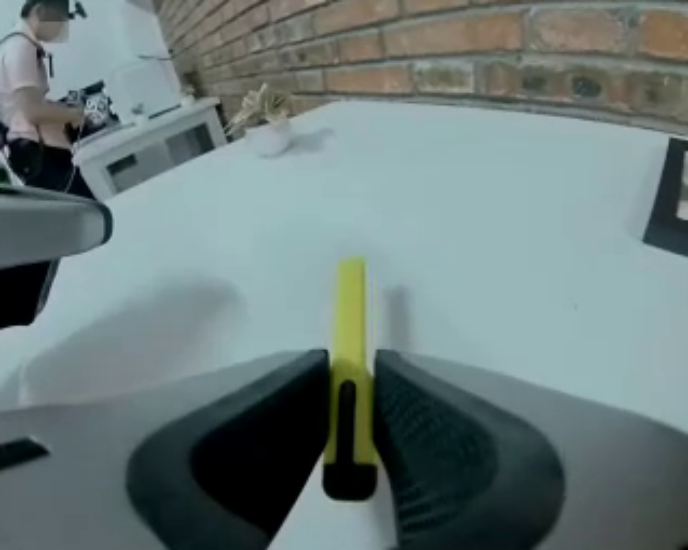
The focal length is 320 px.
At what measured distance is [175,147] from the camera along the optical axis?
1619mm

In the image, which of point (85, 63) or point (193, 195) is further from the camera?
point (85, 63)

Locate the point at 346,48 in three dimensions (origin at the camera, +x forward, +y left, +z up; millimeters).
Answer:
(483, -1, 397)

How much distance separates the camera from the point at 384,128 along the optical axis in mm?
381

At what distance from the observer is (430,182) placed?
25.3 centimetres

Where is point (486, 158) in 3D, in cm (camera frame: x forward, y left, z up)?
(26.1, -12.8, 10.0)

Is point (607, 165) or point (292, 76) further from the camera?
point (292, 76)

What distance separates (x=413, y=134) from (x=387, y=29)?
0.213 m

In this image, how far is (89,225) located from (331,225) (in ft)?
0.511

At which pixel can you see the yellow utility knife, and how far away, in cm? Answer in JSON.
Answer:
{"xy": [350, 307], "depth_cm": 13.2}

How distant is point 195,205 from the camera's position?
12.90 inches

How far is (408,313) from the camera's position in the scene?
163 millimetres

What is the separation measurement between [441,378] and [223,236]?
22.4 cm

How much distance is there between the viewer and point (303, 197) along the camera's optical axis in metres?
0.287

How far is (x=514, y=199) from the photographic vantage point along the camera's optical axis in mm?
207

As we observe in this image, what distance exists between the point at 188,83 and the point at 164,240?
154.9 centimetres

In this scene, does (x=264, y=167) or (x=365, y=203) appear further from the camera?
(x=264, y=167)

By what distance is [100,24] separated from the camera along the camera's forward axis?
4.124 ft
